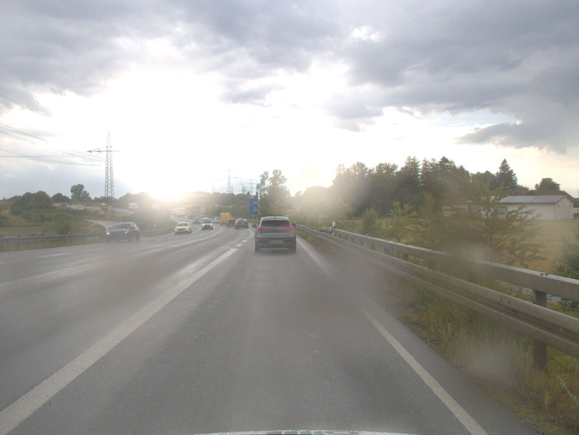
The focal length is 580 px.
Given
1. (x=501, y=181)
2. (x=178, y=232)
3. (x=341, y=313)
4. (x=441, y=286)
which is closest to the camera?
(x=441, y=286)

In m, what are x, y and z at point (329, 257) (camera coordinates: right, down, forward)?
(1.48, 1.42, 21.84)

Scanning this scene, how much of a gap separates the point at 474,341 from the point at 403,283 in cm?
542

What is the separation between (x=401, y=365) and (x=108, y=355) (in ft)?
10.3

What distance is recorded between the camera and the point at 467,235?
32603mm

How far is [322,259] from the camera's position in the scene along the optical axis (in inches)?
806

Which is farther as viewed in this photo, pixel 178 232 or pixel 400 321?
pixel 178 232

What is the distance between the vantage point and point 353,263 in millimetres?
18412

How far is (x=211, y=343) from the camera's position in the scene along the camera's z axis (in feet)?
23.0

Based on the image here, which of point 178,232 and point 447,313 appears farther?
point 178,232

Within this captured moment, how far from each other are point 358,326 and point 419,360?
75.6 inches

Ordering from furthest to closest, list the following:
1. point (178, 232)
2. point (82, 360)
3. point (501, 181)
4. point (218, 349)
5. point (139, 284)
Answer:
point (178, 232), point (501, 181), point (139, 284), point (218, 349), point (82, 360)

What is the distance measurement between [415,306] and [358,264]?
4.97 metres

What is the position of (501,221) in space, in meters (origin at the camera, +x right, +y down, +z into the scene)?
(11.11, 0.19, 30.75)

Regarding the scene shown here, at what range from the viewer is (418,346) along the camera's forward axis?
683cm

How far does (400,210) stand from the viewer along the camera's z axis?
52.6 metres

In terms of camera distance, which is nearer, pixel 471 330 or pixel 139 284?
pixel 471 330

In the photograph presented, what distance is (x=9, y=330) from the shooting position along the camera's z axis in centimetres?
764

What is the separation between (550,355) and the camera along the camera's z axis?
5.94 m

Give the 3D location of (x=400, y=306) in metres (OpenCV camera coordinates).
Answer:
(1.90, 1.46, 10.08)

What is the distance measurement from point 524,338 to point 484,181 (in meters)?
25.8

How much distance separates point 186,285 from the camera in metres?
12.9

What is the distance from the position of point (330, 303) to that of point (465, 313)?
2.60 meters
